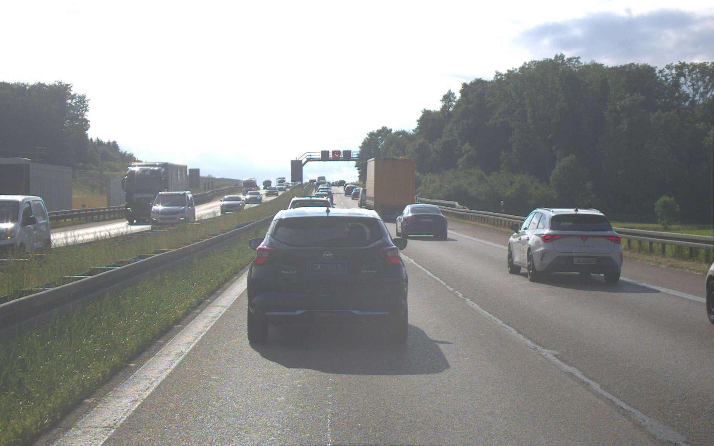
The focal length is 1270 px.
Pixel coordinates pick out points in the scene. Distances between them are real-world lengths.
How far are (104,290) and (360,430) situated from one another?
6006 mm

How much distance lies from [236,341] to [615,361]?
415 centimetres

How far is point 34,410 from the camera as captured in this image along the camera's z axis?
8.50 m

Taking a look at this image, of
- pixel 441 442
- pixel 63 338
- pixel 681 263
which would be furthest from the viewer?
pixel 681 263

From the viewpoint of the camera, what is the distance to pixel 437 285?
76.8 feet

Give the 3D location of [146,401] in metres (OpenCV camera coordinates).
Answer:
(-1.60, 1.40, 9.81)

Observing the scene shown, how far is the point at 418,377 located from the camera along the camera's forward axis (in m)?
11.4

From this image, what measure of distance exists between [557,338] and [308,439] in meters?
6.93

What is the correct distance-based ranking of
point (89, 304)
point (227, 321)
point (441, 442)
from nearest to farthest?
point (441, 442), point (89, 304), point (227, 321)

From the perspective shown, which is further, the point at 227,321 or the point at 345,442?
the point at 227,321

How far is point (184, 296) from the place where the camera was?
17.0 m

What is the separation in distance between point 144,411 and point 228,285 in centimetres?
1318

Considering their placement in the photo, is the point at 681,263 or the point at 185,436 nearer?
the point at 185,436

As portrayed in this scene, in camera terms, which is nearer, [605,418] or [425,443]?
[425,443]

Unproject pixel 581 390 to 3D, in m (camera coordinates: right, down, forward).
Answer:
(1.86, 1.40, 10.45)

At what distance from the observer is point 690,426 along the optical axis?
8.84m

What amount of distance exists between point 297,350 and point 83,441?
540 cm

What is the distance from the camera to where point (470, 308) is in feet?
60.8

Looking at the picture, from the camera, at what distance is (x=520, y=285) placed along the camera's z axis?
2367 centimetres

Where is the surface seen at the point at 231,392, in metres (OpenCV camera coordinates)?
(-1.01, 1.41, 10.38)

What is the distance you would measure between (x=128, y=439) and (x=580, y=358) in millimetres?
5807

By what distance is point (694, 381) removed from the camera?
11048 millimetres

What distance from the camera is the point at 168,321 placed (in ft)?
46.8
